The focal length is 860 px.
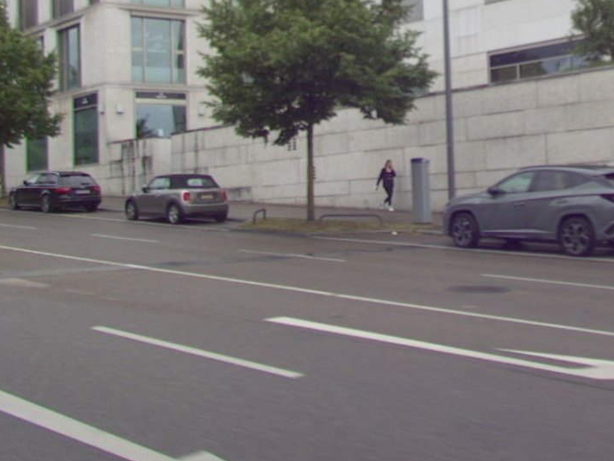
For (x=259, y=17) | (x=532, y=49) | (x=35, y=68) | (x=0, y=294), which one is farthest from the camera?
(x=35, y=68)

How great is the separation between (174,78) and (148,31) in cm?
432

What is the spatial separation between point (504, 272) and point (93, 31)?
35.6m

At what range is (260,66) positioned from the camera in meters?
20.9

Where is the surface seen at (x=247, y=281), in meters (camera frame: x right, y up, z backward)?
(-0.79, -0.67, -12.44)

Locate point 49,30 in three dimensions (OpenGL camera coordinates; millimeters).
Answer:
(-13745, 10595, -48515)

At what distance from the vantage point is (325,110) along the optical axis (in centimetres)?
2472

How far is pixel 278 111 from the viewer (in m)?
24.2

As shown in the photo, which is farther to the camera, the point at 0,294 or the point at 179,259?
the point at 179,259

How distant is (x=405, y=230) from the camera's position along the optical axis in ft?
70.0

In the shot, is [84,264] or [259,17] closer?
[84,264]

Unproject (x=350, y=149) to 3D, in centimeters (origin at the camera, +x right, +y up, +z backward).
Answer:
(160, 277, -3063)

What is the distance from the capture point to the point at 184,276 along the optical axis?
508 inches

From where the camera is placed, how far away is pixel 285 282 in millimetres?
12128

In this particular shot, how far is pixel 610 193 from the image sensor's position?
585 inches

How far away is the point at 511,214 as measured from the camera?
16.4 meters

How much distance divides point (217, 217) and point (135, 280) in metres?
13.5

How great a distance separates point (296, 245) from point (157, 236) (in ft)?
16.5

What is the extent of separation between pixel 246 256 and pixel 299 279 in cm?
411

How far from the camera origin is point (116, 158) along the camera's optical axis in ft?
142

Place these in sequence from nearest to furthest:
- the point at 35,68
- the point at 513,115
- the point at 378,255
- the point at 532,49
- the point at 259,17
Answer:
1. the point at 378,255
2. the point at 259,17
3. the point at 513,115
4. the point at 532,49
5. the point at 35,68

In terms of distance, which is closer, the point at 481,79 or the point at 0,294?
the point at 0,294

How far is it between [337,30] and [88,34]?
27736 mm
